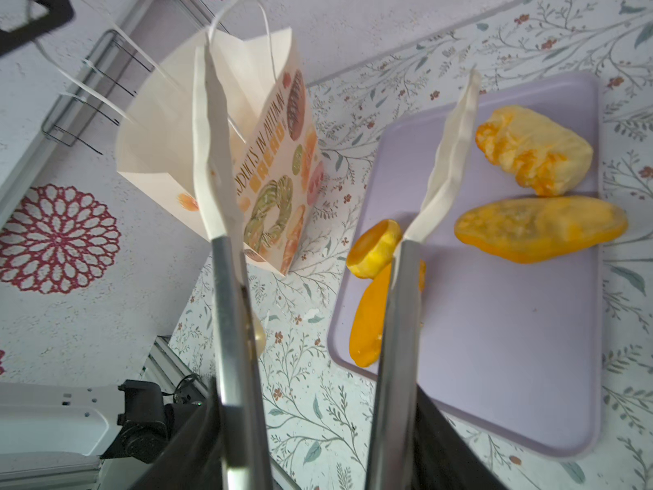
1. Say the depth of the pale twisted roll at [532, 148].
roughly 0.270 m
2. Please tell me the depth of the long seeded loaf at [540, 229] as seen from the camera.
roughly 0.255 m
3. Which is further into the scene, pixel [515, 449] or pixel [98, 398]?
pixel [98, 398]
4. Which one is closer up, pixel [429, 332] or pixel [76, 120]?
pixel [429, 332]
5. Which is further off, pixel [568, 30] or pixel [435, 448]?
pixel [568, 30]
6. How far does pixel [84, 442] lie from the point of view of this shot?
roughly 0.331 m
7. distance from pixel [568, 30] to the pale twisted roll at [532, 148]?
roughly 0.228 m
